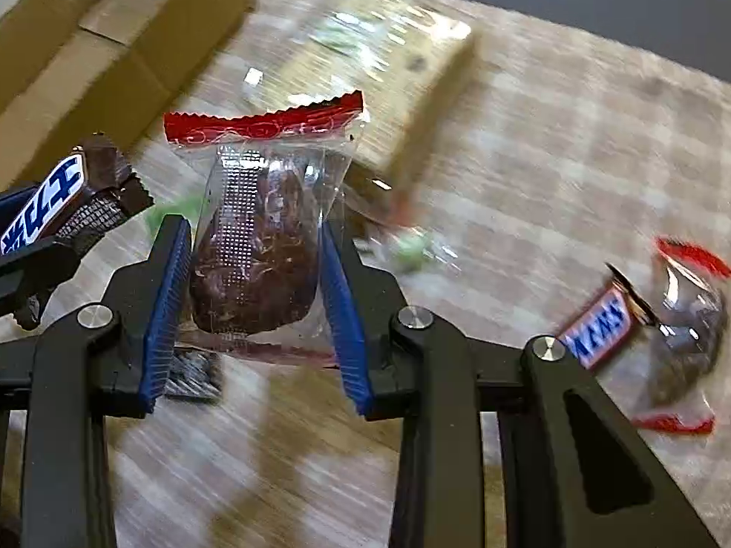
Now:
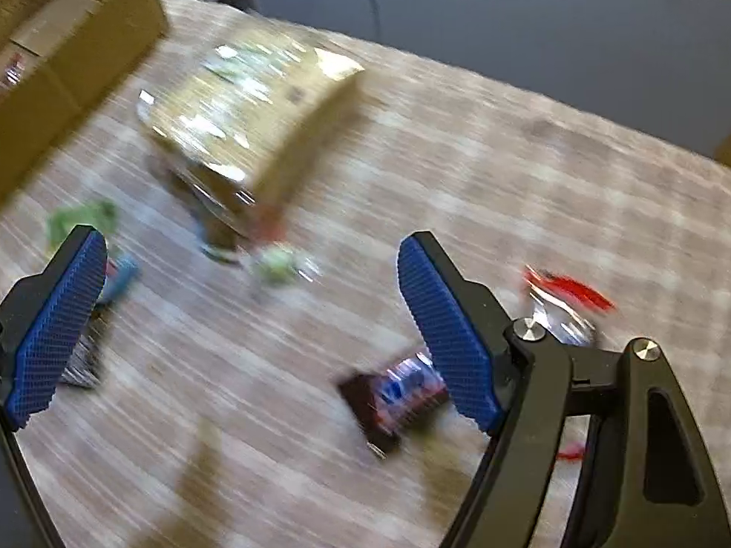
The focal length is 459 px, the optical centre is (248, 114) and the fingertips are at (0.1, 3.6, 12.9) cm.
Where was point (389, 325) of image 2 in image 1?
[528, 306]
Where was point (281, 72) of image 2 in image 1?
[399, 39]
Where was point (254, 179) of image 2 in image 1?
[385, 159]
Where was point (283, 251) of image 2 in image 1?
[416, 234]
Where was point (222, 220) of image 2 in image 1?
[351, 207]
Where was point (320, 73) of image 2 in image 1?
[438, 38]
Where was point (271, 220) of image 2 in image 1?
[402, 202]
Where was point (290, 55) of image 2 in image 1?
[406, 20]
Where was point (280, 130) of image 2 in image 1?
[407, 102]
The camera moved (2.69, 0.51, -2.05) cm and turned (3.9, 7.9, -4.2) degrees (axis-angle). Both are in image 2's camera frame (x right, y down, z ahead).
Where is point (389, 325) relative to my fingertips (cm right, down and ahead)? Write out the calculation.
Same point in image 1: (528, 306)
Lens distortion: too large to triangulate
Depth ≈ 18.7 cm
Right of the camera ≈ 6.5 cm
Down from the camera ≈ 9.7 cm
Offset = (right, down, depth) − fingertips = (6.5, 9.7, 18.7) − (0.1, 3.6, 12.9) = (6.4, 6.1, 5.8) cm
Between the fingers? no
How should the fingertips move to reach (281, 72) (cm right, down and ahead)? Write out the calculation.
Same point in image 1: (399, 39)
Lens distortion: too large to triangulate
Depth ≈ 23.8 cm
Right of the camera = (x − centre x) × depth / focal length = (281 − 248) × 23.8 / 459 = 1.7 cm
Down from the camera = (y − centre y) × depth / focal length = (72 − 114) × 23.8 / 459 = -2.2 cm
Offset = (right, down, depth) − fingertips = (1.7, -2.2, 23.8) − (0.1, 3.6, 12.9) = (1.6, -5.8, 10.9) cm
Between the fingers? no
